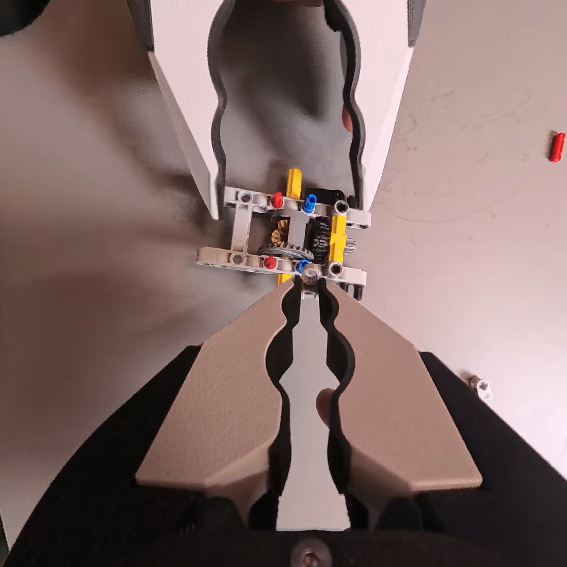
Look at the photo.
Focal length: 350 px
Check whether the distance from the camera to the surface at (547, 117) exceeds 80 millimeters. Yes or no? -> yes
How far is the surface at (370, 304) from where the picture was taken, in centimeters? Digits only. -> 19.5
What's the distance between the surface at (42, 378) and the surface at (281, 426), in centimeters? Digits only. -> 18.8
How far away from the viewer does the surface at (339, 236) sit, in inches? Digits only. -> 6.9
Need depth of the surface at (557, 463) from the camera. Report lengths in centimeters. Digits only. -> 18.1
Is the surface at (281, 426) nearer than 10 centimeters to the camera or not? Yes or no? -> yes
